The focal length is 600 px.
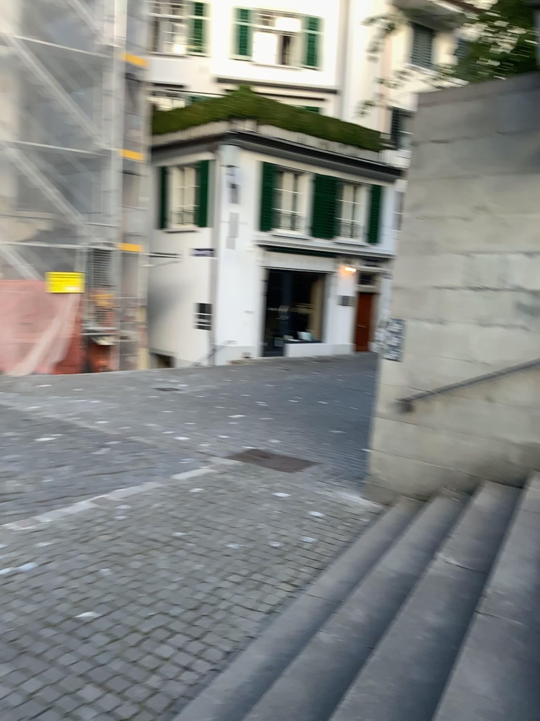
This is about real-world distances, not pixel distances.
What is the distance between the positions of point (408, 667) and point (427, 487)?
8.88ft

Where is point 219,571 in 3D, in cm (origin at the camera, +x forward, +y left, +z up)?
(373, 31, -136)

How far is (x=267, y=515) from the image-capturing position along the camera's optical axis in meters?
4.75

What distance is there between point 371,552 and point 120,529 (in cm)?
182

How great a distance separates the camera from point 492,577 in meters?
2.78

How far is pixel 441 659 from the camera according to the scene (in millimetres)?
2285

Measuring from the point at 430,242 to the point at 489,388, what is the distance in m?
1.29

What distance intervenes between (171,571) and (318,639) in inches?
52.7

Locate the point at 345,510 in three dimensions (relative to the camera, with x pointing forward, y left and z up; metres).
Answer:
(4.88, -0.63, -1.27)

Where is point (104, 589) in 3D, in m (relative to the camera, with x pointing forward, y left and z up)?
(3.46, 0.95, -1.36)

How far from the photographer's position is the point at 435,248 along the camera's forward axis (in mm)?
4938

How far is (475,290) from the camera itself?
470cm

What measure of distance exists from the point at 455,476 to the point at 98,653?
2.97 m

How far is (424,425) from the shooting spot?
4984 millimetres

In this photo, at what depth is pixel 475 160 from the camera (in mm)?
4695

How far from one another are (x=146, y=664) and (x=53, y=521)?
78.7 inches

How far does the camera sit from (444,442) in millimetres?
4844

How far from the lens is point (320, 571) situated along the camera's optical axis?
3.66m
